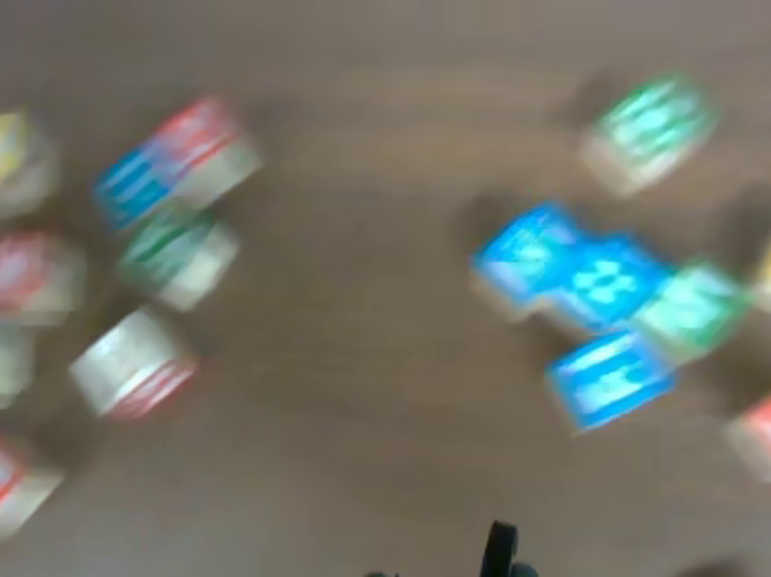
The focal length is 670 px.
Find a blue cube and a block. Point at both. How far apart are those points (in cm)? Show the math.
Blue cube: at (524, 258), depth ~ 27.5 cm
Block: at (610, 377), depth ~ 26.7 cm
Gap in the image plane ~ 5.9 cm
Depth gap = 27.5 - 26.7 = 0.8 cm
Total distance = sqrt(gap in the image plane**2 + depth gap**2) = sqrt(5.9**2 + 0.8**2) = 6.0 cm
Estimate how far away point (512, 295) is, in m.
0.285
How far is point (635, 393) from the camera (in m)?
0.265
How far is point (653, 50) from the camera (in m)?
0.321
